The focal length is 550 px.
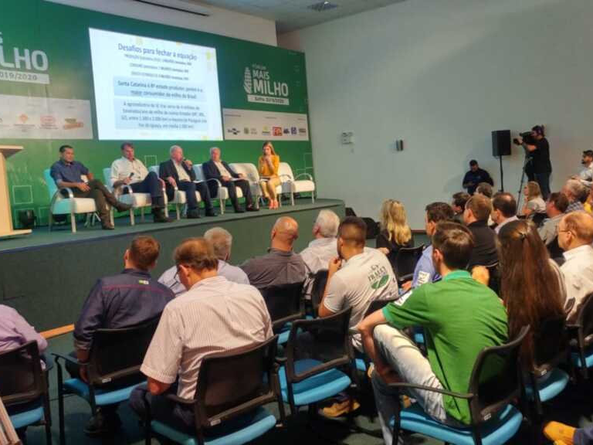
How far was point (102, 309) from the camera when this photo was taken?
95.7 inches

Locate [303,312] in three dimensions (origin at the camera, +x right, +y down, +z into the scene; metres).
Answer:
(0.04, 0.50, 3.08)

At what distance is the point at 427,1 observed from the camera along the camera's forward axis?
10.1 metres

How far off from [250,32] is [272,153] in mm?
3090

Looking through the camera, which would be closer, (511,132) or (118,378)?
(118,378)

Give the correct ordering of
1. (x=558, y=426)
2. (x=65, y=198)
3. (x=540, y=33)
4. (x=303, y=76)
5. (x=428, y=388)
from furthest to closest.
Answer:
(x=303, y=76) → (x=540, y=33) → (x=65, y=198) → (x=558, y=426) → (x=428, y=388)

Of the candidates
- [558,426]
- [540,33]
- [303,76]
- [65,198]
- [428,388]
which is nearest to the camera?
[428,388]

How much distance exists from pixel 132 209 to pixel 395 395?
5753mm

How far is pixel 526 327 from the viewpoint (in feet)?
6.08

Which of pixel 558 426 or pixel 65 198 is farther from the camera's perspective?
pixel 65 198

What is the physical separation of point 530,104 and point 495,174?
132cm

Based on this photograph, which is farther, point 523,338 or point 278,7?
point 278,7

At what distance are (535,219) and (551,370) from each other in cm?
363

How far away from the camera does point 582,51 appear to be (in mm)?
8587

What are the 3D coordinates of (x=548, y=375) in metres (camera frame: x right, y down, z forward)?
(1.06, 0.65, 2.29)

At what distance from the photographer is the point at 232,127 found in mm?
10402

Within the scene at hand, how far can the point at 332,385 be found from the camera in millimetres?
2399

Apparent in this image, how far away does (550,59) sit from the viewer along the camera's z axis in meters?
8.90

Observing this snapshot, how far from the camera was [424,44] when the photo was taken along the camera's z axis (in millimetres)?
10252

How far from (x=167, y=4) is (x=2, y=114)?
3.40 metres

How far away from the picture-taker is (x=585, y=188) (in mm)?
5130

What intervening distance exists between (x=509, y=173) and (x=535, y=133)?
1.05 meters

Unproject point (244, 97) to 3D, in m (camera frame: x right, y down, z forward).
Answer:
(-0.99, -2.37, 10.62)
